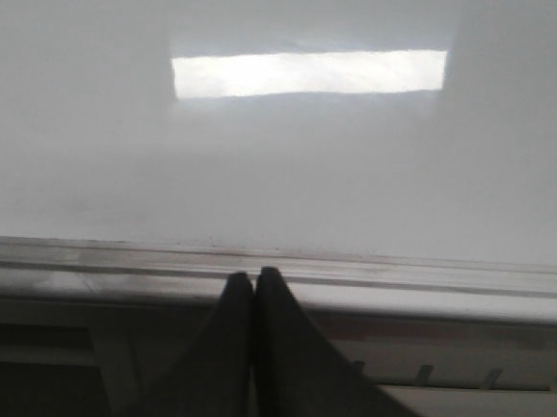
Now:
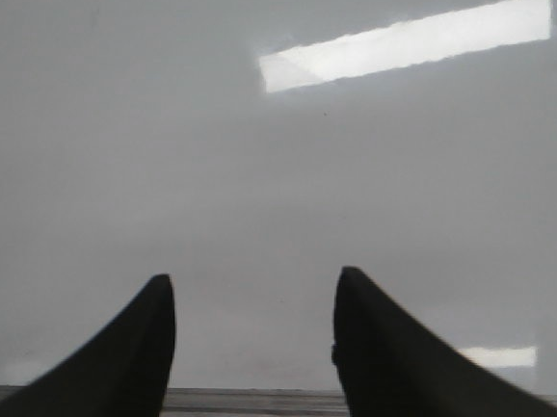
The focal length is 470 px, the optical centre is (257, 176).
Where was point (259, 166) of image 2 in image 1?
out of view
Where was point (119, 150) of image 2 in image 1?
out of view
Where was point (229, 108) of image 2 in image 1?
out of view
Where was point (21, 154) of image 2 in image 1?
out of view
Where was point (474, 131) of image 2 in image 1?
out of view
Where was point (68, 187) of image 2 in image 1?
out of view
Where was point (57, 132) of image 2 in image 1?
out of view
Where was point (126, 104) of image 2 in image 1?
out of view
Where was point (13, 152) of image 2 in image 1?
out of view
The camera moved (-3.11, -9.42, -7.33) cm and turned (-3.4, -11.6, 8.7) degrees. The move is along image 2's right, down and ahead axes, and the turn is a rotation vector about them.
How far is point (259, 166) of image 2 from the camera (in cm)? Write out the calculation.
Match in image 1: out of view, so can't triangulate
Depth by eye: about 27.5 cm
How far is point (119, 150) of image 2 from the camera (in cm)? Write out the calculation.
Match in image 1: out of view, so can't triangulate
Depth by eye: about 29.6 cm
